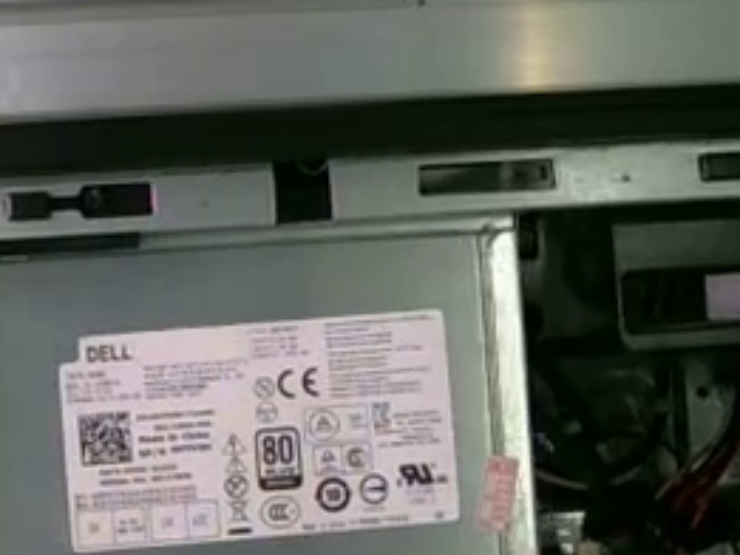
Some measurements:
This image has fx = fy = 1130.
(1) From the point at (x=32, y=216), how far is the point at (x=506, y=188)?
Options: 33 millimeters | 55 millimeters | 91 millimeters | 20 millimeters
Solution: 91 millimeters
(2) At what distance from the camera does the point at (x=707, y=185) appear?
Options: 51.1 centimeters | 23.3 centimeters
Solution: 23.3 centimeters
